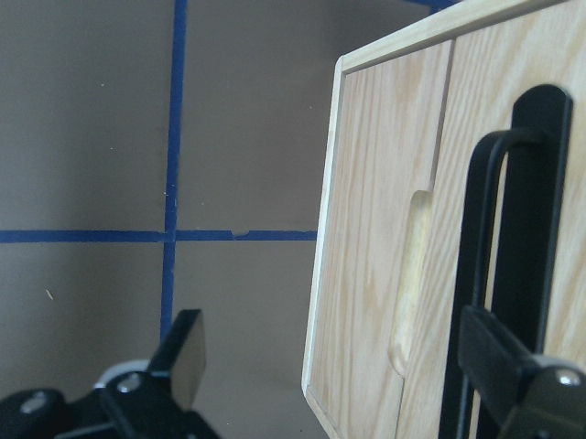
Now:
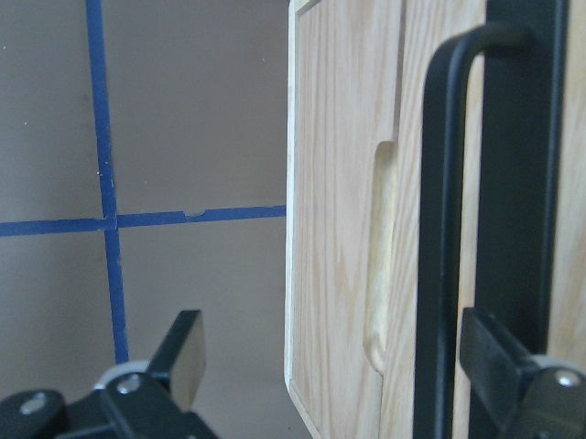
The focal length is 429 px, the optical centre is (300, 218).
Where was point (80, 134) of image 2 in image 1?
[154, 160]
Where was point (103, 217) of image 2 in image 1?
[165, 231]
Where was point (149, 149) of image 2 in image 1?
[209, 176]
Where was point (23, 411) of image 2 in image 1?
on the gripper
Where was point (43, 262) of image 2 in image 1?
[110, 266]
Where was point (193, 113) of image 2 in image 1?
[248, 148]
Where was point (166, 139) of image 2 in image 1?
[223, 168]
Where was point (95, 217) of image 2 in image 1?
[158, 230]
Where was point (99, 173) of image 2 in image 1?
[165, 193]
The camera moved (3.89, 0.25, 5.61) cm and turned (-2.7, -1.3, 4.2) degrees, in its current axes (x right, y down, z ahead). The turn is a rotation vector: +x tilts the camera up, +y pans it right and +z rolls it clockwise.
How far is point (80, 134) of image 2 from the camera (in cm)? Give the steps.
Same point in image 1: (154, 160)
Lens distortion: small
Without the rotation = (154, 160) rotated by (2.7, 1.3, -4.2) degrees = (159, 150)
Shift in x = 159 - 80 = 79 px
Pixels from centre = 159 - 300 = -141 px
Depth = (focal length * move right - pixels from centre * move ahead) / shift = (429 * 3.89 - (-141) * 5.61) / 79 = (1668.81 - (-791.01)) / 79 = 2459.82 / 79 = 31.1 cm
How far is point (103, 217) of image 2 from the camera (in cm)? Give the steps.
Same point in image 1: (165, 231)
Lens distortion: small
Without the rotation = (165, 231) rotated by (2.7, 1.3, -4.2) degrees = (176, 220)
Shift in x = 176 - 103 = 73 px
Pixels from centre = 176 - 300 = -124 px
Depth = (focal length * move right - pixels from centre * move ahead) / shift = (429 * 3.89 - (-124) * 5.61) / 73 = (1668.81 - (-695.64)) / 73 = 2364.45 / 73 = 32.4 cm
